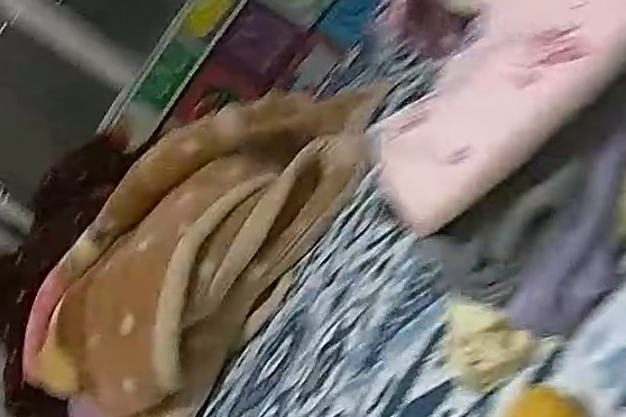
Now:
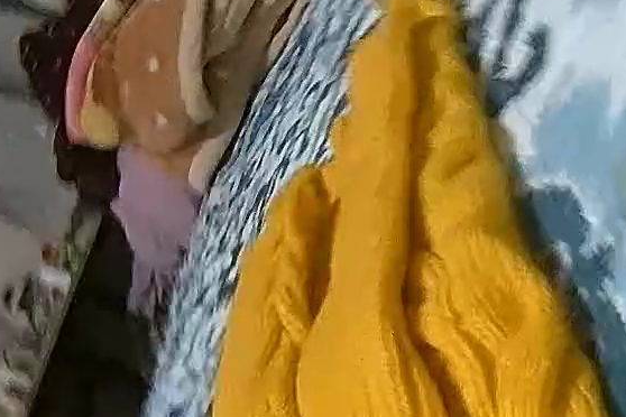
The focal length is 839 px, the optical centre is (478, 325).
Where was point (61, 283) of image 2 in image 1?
out of view
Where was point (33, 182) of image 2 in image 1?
out of view
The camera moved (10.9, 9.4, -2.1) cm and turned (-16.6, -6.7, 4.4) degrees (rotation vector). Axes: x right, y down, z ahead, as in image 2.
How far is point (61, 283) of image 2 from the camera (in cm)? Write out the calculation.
Same point in image 1: out of view, so can't triangulate
Depth ≈ 185.1 cm
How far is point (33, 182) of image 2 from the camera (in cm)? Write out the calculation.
Same point in image 1: out of view, so can't triangulate
Depth ≈ 187.7 cm
